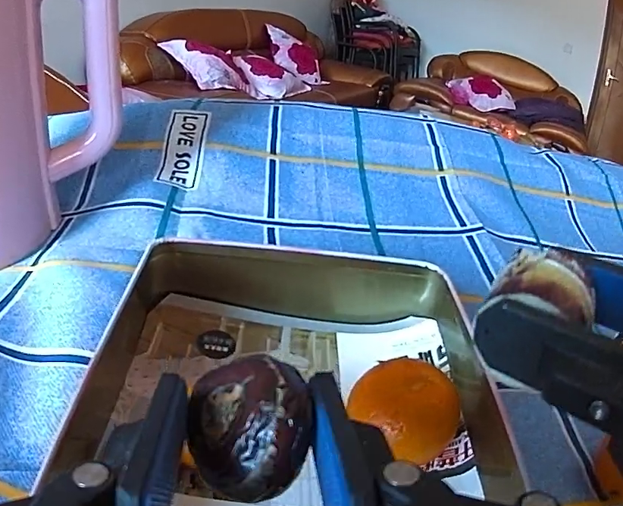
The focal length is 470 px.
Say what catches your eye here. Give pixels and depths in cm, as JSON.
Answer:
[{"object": "dark wrinkled fruit", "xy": [252, 426], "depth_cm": 9.8}, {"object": "orange", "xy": [404, 407], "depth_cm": 16.5}, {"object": "metal tray", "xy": [298, 275], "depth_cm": 23.5}]

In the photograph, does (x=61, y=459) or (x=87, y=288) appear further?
(x=87, y=288)

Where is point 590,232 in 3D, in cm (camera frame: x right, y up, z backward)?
(29.0, 2.3, -41.6)

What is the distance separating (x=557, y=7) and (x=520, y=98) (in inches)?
43.78

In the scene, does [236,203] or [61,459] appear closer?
[61,459]

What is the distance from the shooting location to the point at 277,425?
98 mm

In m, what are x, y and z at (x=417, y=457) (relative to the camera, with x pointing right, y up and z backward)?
(0.043, -0.078, -0.163)

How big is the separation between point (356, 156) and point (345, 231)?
0.098 m

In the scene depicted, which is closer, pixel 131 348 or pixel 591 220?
pixel 131 348

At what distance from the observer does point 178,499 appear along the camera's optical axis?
0.148 meters

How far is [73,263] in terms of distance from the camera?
0.857ft

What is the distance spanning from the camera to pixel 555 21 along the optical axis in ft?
10.959

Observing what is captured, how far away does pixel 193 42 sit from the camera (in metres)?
2.222

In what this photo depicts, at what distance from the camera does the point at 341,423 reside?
9.5 cm

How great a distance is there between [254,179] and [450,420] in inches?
10.06

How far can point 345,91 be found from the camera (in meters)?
3.017

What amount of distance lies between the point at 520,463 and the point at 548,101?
3725 mm

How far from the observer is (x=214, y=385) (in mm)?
108
